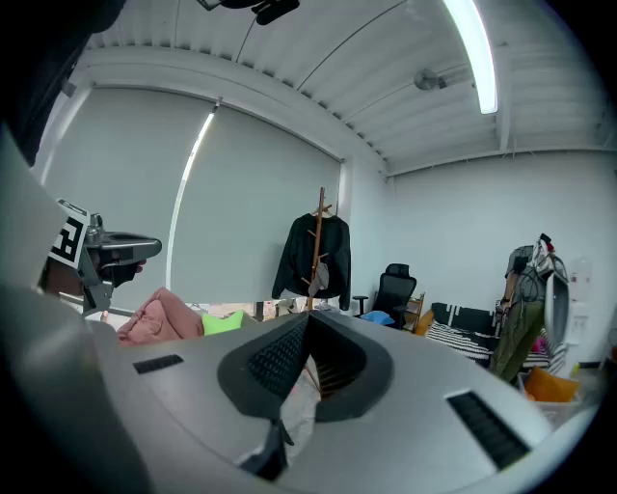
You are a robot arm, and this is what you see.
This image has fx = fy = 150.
What depth would a depth sensor at the camera report for the stand at (317, 245) in metres? Tell me briefly.
Roughly 1.23 m from the viewpoint.
please estimate depth for the surface at (342, 192)
(Unit: metres) Tell me briefly.
2.11 m, roughly.
Find the depth of the surface at (276, 248). (Unit: metres) Tell me briefly.
Roughly 1.59 m.
How far from the surface at (276, 248) is the stand at (317, 245) in metres? Tell me briefly.
It's about 0.57 m.
i need the depth for the surface at (358, 227)
(Unit: metres) Tell me briefly.
2.06 m.
Estimate, in the real 3D scene, the distance from the surface at (373, 204) to the surface at (358, 227). (Unit: metres) Tell me briefly.
approx 0.65 m
How far is the surface at (380, 264) from me, looking through this camera in metres? Tell me briefly.
2.49 m, roughly.
Please report how much more distance separates the camera from the surface at (373, 204) than from the surface at (193, 183). (Unit: metres) Tell me briefly.
The gap is 1.26 m.
